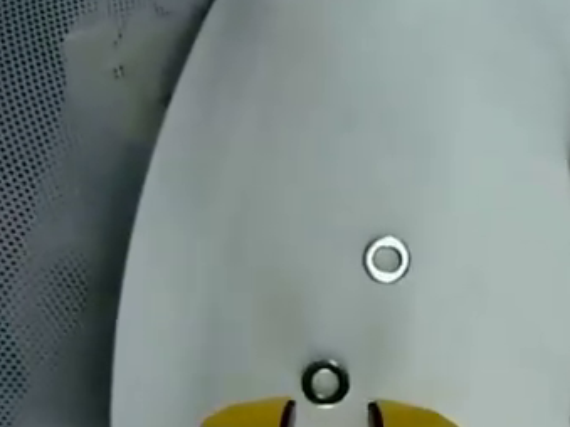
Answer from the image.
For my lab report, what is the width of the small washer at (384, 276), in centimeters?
1.8 centimeters

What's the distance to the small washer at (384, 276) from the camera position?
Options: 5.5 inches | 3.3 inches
5.5 inches

